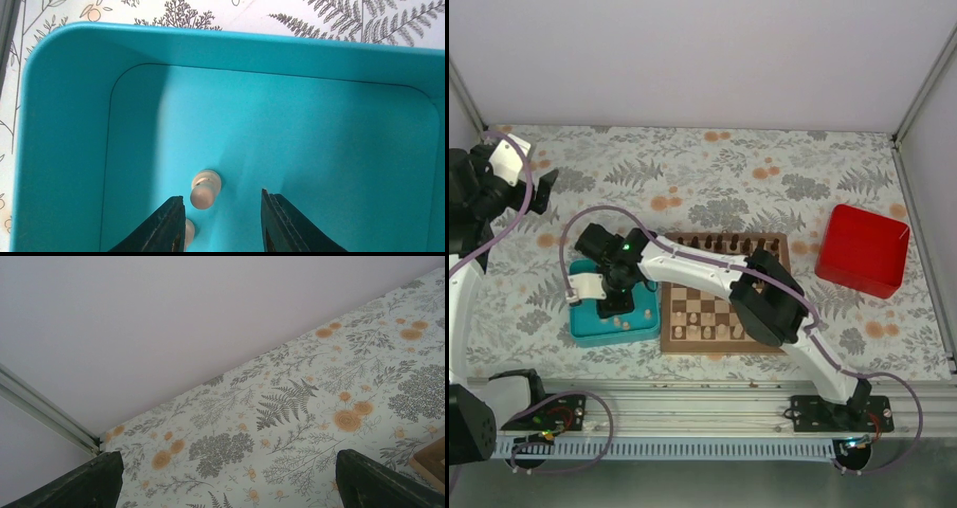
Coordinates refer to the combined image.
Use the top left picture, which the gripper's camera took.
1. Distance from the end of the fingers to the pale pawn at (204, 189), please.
1.4 centimetres
